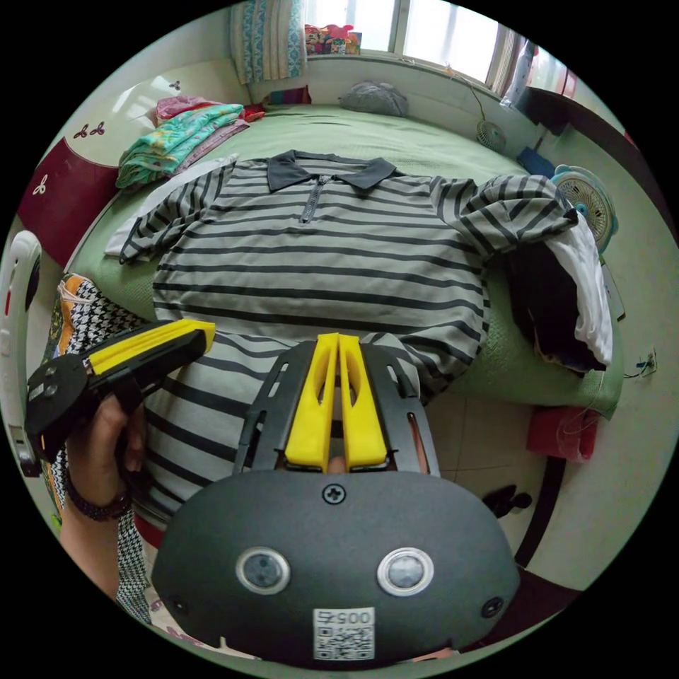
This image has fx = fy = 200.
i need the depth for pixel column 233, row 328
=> 25.1 cm.
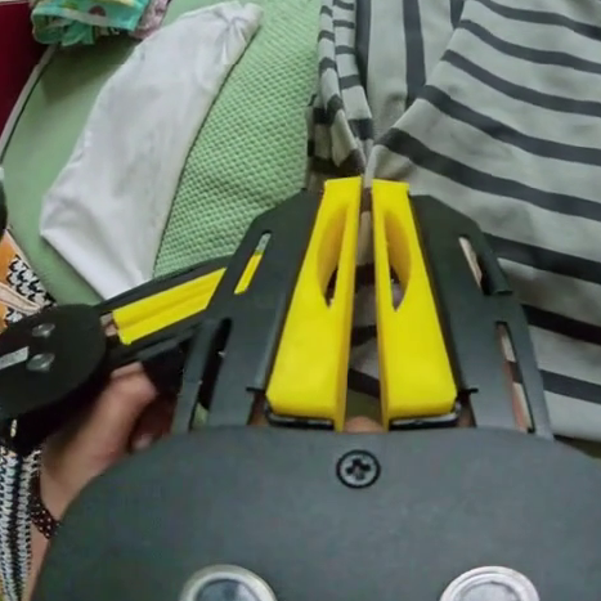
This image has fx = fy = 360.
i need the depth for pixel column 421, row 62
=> 17.7 cm.
